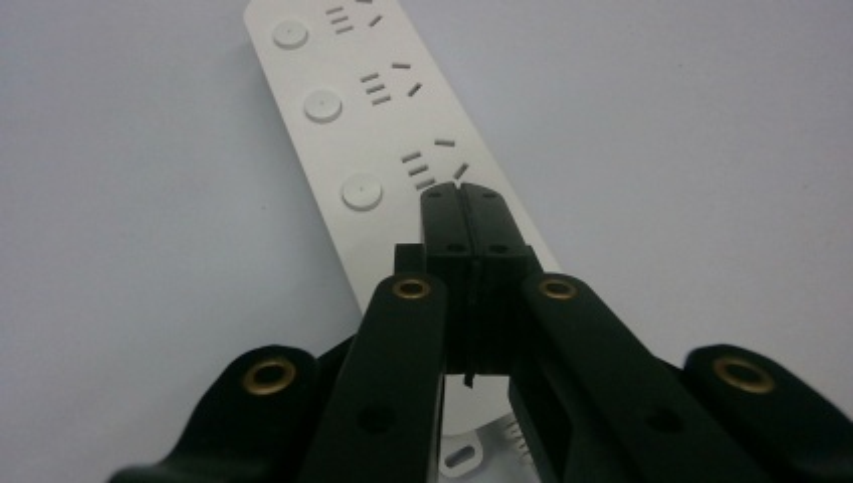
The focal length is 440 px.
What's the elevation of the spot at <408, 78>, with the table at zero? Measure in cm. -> 3.2 centimeters
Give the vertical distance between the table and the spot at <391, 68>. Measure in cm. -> 3.2 centimeters
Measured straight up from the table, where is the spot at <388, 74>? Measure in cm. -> 3.2 centimeters
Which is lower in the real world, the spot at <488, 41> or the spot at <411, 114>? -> the spot at <488, 41>
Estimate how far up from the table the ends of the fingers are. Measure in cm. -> 6.9 centimeters
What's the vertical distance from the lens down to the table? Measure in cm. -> 17.2 centimeters
